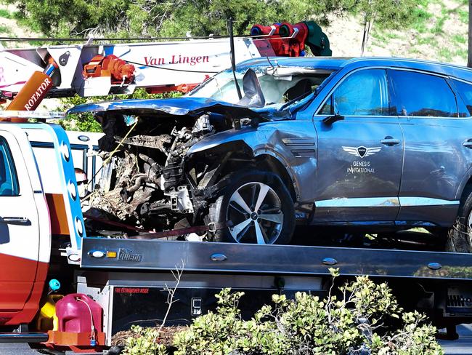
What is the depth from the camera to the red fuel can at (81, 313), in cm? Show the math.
Opposite edges: (55, 313), (102, 313)
Physical size across the line of sight ~ 32.7 cm
Apparent size = 102 - 55 = 47 px
Focal length ~ 1680 px
Depth = focal length * physical size / apparent size = 1680 * 32.7 / 47 = 1168.9 cm
